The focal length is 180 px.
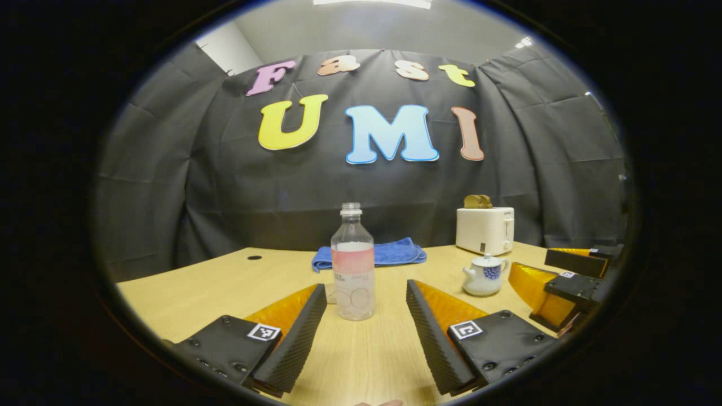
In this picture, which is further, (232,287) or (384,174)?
(384,174)

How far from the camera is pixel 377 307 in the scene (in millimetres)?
287

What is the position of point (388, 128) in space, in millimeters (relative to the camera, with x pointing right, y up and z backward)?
(113, 370, -690)

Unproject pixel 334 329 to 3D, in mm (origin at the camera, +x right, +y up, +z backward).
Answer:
(-43, -220, -216)

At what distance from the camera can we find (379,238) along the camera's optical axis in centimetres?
69.1

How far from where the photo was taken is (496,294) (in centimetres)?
24.3

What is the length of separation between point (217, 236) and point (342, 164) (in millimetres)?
761

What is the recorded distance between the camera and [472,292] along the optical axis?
0.880ft

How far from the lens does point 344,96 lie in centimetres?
72.2

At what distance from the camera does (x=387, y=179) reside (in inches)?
26.90

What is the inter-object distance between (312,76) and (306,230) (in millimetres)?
956

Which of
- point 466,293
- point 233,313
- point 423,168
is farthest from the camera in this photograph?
point 423,168

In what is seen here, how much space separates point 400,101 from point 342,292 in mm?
874

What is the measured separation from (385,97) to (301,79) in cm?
52.4

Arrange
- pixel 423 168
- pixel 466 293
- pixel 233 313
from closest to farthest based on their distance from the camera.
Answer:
pixel 233 313
pixel 466 293
pixel 423 168

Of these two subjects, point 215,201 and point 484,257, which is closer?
point 484,257

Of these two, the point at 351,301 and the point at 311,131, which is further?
the point at 311,131

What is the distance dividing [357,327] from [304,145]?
2.441ft

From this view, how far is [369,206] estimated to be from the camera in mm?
683

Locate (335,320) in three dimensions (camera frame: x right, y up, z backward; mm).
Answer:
(-45, -219, -243)

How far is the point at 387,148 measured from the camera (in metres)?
0.686

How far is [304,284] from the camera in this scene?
1.293 ft

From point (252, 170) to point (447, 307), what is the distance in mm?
874
